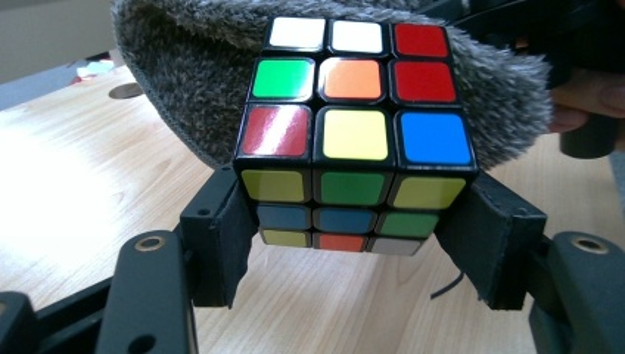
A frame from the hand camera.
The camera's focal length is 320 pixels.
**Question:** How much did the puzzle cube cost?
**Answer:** The photo can't tell

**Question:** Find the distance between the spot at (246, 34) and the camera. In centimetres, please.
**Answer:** 12.1

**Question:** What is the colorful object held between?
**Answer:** Two black gripper jaws

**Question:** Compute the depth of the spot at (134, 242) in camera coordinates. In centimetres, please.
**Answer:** 6.9

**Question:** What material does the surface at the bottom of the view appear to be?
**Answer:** Light wood

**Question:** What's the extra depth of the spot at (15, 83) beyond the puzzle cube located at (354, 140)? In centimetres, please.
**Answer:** 121.7

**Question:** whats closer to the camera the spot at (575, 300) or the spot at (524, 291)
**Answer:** spot at (575, 300)

